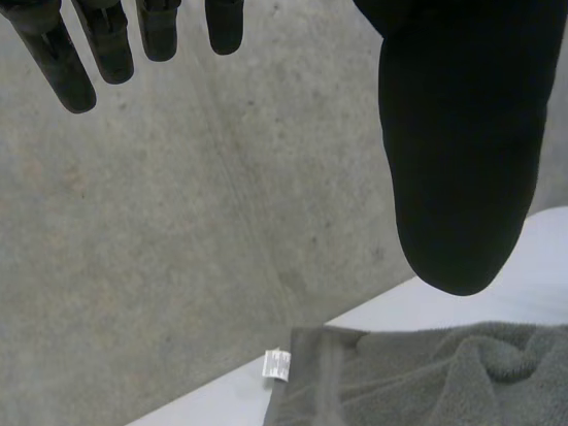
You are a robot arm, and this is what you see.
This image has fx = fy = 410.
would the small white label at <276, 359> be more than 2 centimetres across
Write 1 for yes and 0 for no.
1
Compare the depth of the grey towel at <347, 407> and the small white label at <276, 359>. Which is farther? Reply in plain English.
That would be the small white label.
